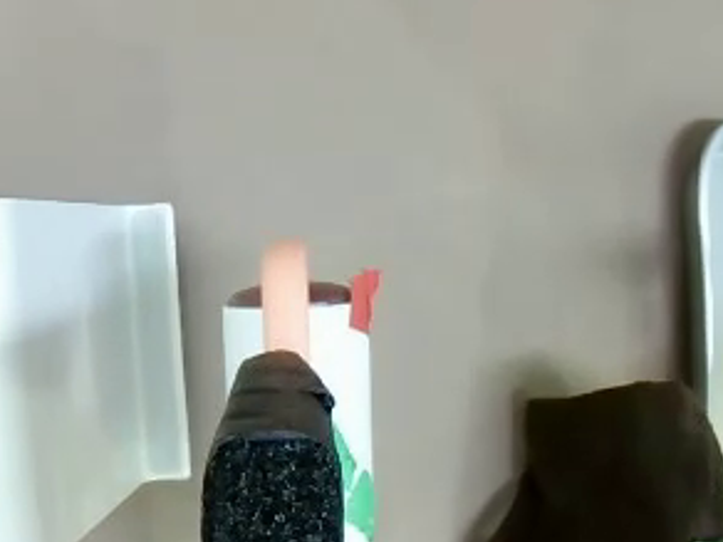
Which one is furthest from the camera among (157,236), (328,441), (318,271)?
(318,271)

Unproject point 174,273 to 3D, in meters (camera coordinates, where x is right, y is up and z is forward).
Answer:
(-0.069, -0.001, 0.328)

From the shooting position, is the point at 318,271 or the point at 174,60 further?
the point at 318,271

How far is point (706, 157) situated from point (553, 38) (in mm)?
117

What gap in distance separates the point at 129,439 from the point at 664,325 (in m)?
0.332

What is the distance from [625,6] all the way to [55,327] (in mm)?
377

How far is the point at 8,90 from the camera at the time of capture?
0.309 m

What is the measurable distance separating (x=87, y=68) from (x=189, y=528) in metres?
0.190

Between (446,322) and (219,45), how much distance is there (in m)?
0.164

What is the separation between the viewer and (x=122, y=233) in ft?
0.990

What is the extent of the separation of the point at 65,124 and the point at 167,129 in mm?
41

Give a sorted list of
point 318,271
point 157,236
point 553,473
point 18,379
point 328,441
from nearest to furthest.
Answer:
1. point 328,441
2. point 18,379
3. point 157,236
4. point 318,271
5. point 553,473

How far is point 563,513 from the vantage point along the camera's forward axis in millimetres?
409

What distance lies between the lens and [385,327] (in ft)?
1.312

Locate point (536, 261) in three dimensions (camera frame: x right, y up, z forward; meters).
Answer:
(0.089, 0.006, 0.449)

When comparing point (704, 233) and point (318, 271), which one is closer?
point (318, 271)

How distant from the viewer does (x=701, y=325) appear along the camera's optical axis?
0.508m

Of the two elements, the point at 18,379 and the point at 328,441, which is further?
the point at 18,379

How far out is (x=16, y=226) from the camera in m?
0.233

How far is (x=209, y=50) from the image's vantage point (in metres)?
0.352

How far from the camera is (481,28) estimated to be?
0.428m

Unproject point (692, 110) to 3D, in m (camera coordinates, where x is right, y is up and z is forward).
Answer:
(0.203, 0.100, 0.519)

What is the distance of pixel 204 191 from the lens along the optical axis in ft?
1.157
